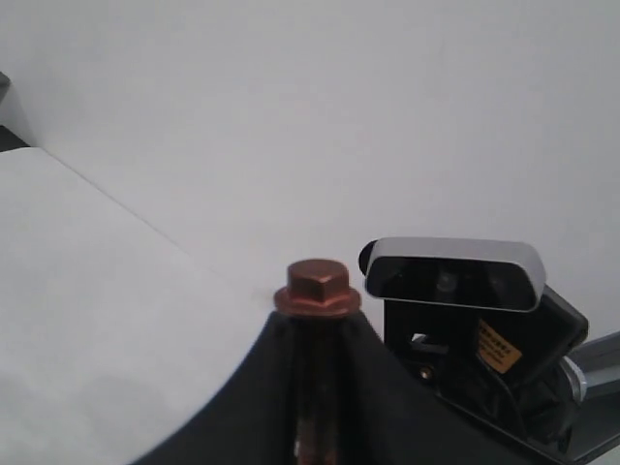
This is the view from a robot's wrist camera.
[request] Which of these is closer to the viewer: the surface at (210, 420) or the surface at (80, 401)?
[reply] the surface at (210, 420)
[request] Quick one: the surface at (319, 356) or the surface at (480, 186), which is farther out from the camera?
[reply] the surface at (480, 186)
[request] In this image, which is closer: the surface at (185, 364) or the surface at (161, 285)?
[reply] the surface at (185, 364)
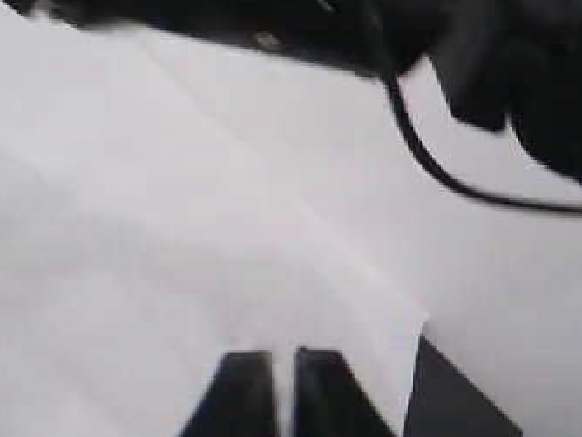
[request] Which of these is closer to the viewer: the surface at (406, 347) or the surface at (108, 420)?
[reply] the surface at (108, 420)
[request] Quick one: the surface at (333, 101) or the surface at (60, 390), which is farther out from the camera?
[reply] the surface at (333, 101)
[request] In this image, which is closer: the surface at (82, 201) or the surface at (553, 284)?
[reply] the surface at (82, 201)
